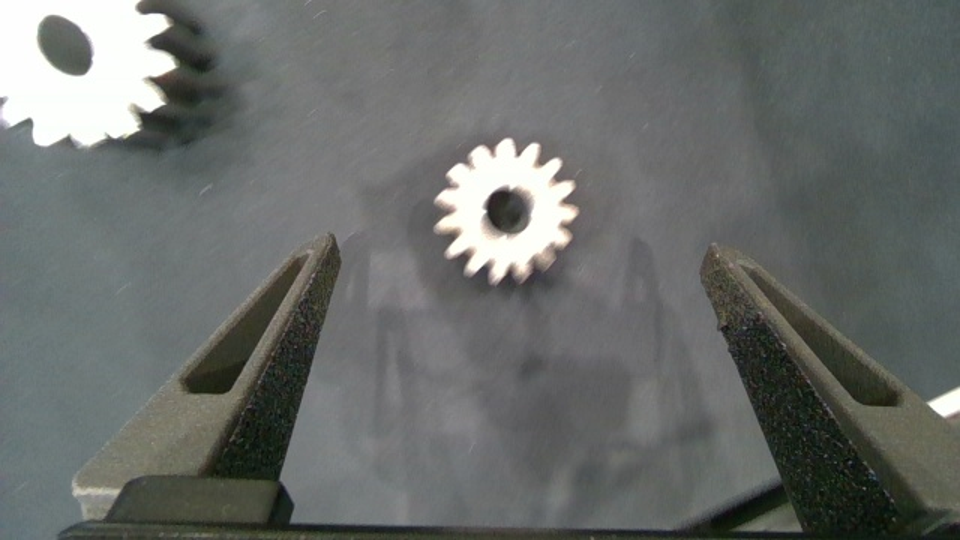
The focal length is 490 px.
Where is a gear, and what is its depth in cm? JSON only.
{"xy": [531, 234], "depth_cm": 14.8}
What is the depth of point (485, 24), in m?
0.157
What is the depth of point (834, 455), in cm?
7.5
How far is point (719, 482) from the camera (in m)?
0.195
